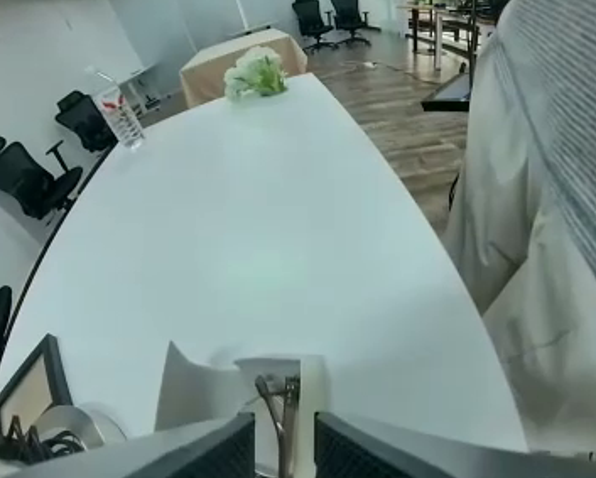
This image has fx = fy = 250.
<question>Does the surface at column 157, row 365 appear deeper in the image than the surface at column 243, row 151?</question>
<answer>no</answer>
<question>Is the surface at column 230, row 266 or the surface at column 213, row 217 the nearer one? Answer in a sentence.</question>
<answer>Checking the surface at column 230, row 266 against the surface at column 213, row 217, the one with less depth is the surface at column 230, row 266.</answer>
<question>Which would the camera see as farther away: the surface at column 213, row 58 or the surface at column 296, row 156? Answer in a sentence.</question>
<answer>Comparing the surface at column 296, row 156 and the surface at column 213, row 58, the more distant object is the surface at column 213, row 58.</answer>
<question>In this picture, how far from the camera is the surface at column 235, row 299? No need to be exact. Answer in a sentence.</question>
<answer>The depth at the surface at column 235, row 299 is 0.22 meters.</answer>
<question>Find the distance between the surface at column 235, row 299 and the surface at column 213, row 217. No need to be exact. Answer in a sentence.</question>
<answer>distance from the surface at column 235, row 299 to the surface at column 213, row 217 is roughly 0.13 meters</answer>
